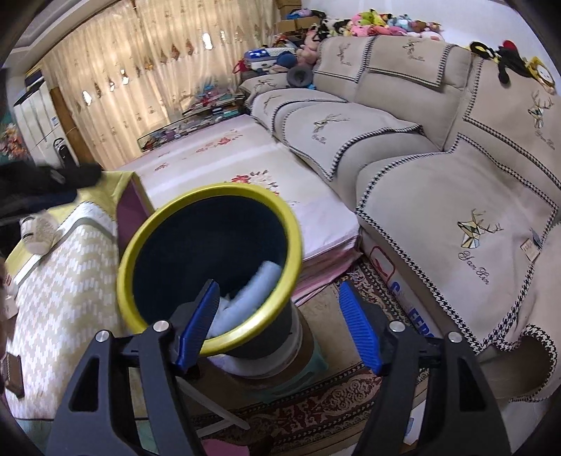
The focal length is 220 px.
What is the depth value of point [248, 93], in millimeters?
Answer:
roughly 1705 millimeters
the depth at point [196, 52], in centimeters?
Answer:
roughly 170.8 centimeters
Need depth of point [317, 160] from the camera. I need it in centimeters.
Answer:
roughly 90.0 centimeters
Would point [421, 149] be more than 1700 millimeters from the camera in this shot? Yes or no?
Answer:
no
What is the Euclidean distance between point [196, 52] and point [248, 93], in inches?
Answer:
roughly 39.3 inches
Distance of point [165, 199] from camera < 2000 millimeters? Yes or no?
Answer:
yes
